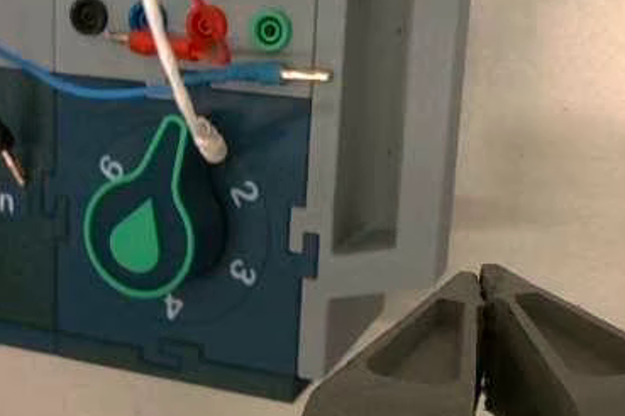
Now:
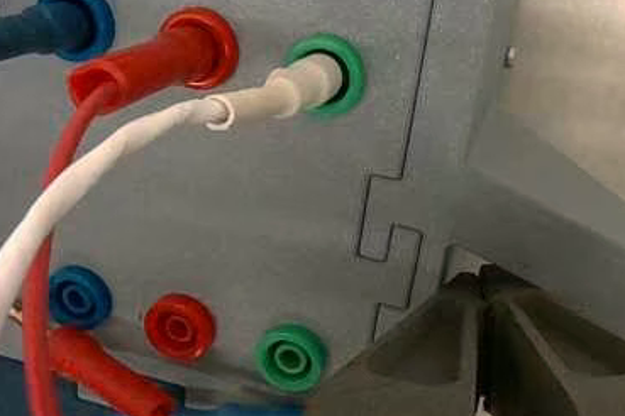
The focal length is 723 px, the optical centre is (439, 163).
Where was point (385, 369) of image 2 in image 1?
on the gripper
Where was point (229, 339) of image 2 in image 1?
[235, 27]
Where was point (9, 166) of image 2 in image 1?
out of view
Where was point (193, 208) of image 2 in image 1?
out of view
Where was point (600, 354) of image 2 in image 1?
on the gripper
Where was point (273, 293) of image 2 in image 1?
out of view
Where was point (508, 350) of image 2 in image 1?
on the gripper
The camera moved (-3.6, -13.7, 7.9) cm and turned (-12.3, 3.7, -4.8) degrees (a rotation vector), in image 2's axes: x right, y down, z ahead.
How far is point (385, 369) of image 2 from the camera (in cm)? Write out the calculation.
Same point in image 1: it moves with the camera, so can't triangulate
Depth ≈ 8.8 cm
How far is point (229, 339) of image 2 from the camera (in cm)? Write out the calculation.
Same point in image 1: (235, 27)
Lens distortion: small
Without the rotation = (235, 27) rotated by (12.3, -3.7, 4.8) degrees = (187, -169)
Disparity in y = -169 − 339 = -508 px
Pixels from centre = -169 − 163 = -332 px
Depth = (focal length × move down − pixels from centre × move ahead) ÷ disparity = (723 × (-13.7) − (-332) × 7.9) ÷ (-508) = (-9905.1 − (-2622.8)) ÷ (-508) = -7282.3 ÷ (-508) = 14.3 cm
